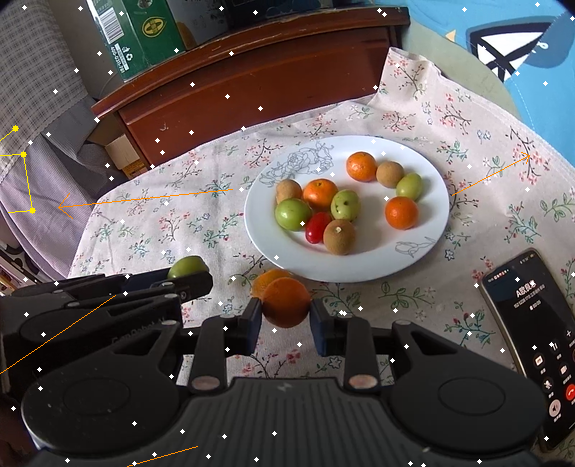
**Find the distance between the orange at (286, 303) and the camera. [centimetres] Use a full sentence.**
The distance between the lens and the orange at (286, 303) is 13.4 cm.

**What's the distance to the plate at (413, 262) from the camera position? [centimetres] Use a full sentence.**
In this image, the depth of the plate at (413, 262) is roughly 18.7 cm.

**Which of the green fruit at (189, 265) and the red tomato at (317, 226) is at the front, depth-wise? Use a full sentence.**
Of the red tomato at (317, 226) and the green fruit at (189, 265), the one nearer the lens is the green fruit.

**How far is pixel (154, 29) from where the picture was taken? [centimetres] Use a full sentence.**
From where the picture was taken, pixel (154, 29) is about 23.5 cm away.

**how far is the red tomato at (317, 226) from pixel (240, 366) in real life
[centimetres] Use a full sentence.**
Pixel (240, 366) and the red tomato at (317, 226) are 12.9 cm apart.

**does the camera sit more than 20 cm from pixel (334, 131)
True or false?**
True.

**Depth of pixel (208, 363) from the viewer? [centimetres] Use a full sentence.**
By my estimate, pixel (208, 363) is 6.6 cm from the camera.

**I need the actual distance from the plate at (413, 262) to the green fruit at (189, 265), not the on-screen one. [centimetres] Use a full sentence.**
The Euclidean distance from the plate at (413, 262) to the green fruit at (189, 265) measures 16.8 cm.

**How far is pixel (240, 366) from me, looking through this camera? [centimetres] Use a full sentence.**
Along the camera's viewing axis, pixel (240, 366) is 18.7 cm out.

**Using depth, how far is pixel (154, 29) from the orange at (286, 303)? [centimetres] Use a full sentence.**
The actual distance between pixel (154, 29) and the orange at (286, 303) is close to 36.6 cm.

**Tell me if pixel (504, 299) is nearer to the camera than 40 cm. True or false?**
True.

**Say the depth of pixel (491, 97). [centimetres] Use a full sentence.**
The camera is separated from pixel (491, 97) by 17.4 cm.

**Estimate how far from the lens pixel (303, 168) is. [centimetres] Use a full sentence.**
Pixel (303, 168) sits 30.3 cm from the camera.

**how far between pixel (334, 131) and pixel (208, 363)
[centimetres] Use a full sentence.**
Taking depth into account, pixel (334, 131) and pixel (208, 363) are 35.1 cm apart.

